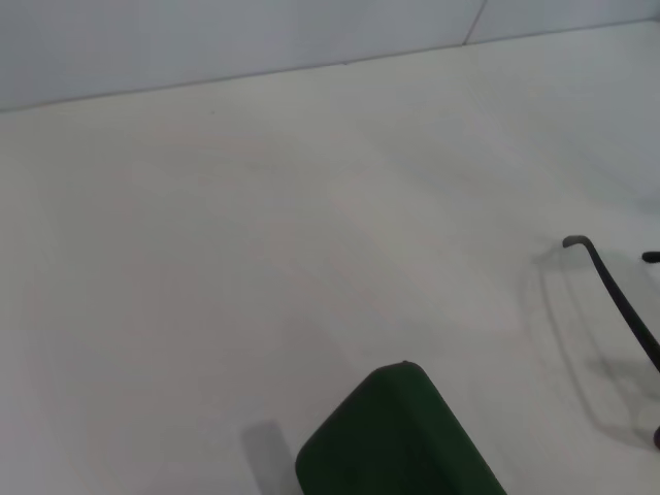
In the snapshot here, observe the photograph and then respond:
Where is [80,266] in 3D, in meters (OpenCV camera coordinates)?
(-0.130, 0.009, 0.340)

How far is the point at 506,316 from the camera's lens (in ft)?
1.27

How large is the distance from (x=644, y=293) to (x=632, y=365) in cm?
6.7

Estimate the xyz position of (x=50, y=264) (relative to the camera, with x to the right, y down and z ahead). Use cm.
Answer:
(-14.5, 0.8, 33.6)

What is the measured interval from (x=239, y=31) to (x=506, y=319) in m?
0.25

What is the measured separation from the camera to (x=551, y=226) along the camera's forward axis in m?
0.45

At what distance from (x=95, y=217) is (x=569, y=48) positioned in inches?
19.27

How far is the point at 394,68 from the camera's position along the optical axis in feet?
1.71

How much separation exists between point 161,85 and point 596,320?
1.055 feet

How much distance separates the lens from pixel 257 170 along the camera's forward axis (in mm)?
412

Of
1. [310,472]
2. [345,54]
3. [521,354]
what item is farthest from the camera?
[345,54]

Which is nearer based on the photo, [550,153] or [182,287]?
[182,287]

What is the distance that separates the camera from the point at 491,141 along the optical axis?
0.49 meters

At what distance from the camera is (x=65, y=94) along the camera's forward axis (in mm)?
389

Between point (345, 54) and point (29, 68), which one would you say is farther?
point (345, 54)

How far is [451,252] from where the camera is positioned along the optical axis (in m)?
0.41

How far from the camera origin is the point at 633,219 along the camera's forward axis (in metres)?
0.48

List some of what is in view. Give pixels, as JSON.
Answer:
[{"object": "case", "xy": [397, 437]}]
